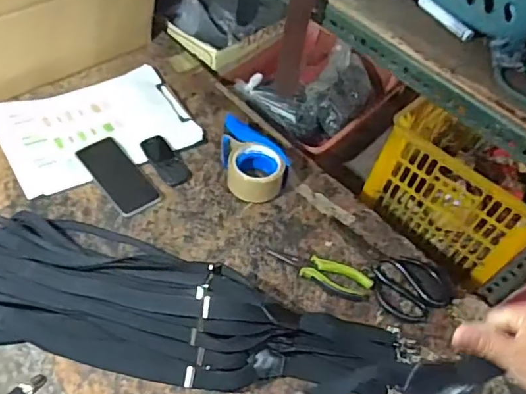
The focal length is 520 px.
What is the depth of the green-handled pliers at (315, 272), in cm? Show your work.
Edges: (267, 250), (370, 295)
Real size across the view ≈ 17.5 cm
Size in the image = √((370 − 267)² + (295 − 250)²) = 112 px
Distance = focal length × real size / size in the image = 520 × 17.5 / 112 = 81.2 cm
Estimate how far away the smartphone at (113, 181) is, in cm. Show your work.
Edges: (93, 143), (146, 208)
Real size across the view ≈ 14.5 cm
Size in the image = √((146 − 93)² + (208 − 143)²) = 84 px
Distance = focal length × real size / size in the image = 520 × 14.5 / 84 = 89.8 cm
